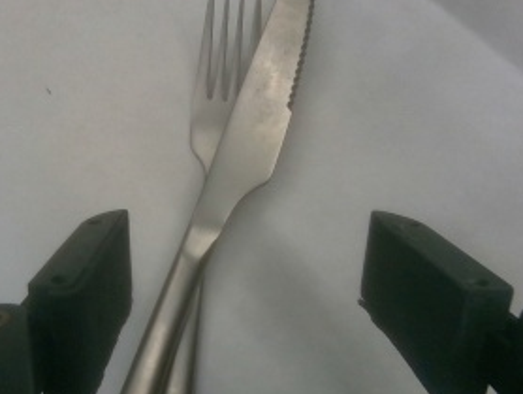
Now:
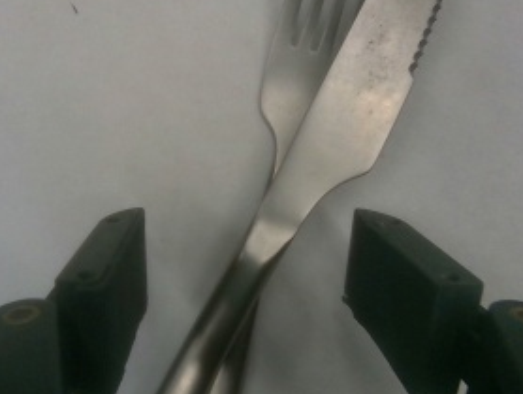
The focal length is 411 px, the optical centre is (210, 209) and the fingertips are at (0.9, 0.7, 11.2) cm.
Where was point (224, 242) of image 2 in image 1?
[171, 248]
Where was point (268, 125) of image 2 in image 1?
[198, 158]
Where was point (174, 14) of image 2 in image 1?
[122, 87]
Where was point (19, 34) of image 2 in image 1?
[7, 113]
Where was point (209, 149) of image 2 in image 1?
[155, 181]
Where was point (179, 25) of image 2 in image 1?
[127, 94]
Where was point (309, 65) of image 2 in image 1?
[223, 111]
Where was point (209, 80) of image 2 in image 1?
[151, 130]
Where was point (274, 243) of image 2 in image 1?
[206, 242]
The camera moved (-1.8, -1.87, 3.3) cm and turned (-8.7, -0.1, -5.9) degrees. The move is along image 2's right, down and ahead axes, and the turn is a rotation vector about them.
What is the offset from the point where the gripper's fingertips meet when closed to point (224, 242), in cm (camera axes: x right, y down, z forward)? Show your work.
Same point in image 1: (171, 248)
Lens distortion: small
With the camera's turn undone = (171, 248) rotated by (8.7, 0.1, 5.9) degrees = (171, 181)
Shift in y = 181 - 242 = -61 px
Pixels from centre = 181 - 209 = -28 px
Depth = (focal length × move down - pixels from centre × move ahead) / shift = (411 × (-1.87) - (-28) × 3.3) / (-61) = (-768.57 - (-92.4)) / (-61) = -676.17 / (-61) = 11.1 cm
Right of the camera = (x - centre x) × depth / focal length = (224 - 210) × 11.1 / 411 = 0.4 cm
Down from the camera = (y - centre y) × depth / focal length = (242 - 209) × 11.1 / 411 = 0.9 cm
Offset = (right, down, depth) - fingertips = (0.4, 0.9, 11.1) - (0.9, 0.7, 11.2) = (-0.5, 0.2, -0.1) cm
Between the fingers? yes
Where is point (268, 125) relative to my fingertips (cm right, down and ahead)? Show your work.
Same point in image 1: (198, 158)
Lens distortion: small
With the camera's turn undone = (198, 158) rotated by (8.7, 0.1, 5.9) degrees = (207, 92)
Shift in x = 207 - 268 = -61 px
Pixels from centre = 207 - 210 = -3 px
Depth = (focal length × move right - pixels from centre × move ahead) / shift = (411 × (-1.8) - (-3) × 3.3) / (-61) = (-739.8 - (-9.9)) / (-61) = -729.9 / (-61) = 12.0 cm
Right of the camera = (x - centre x) × depth / focal length = (268 - 210) × 12.0 / 411 = 1.7 cm
Down from the camera = (y - centre y) × depth / focal length = (125 - 209) × 12.0 / 411 = -2.5 cm
Offset = (right, down, depth) - fingertips = (1.7, -2.5, 12.0) - (0.9, 0.7, 11.2) = (0.8, -3.2, 0.8) cm
Between the fingers? no
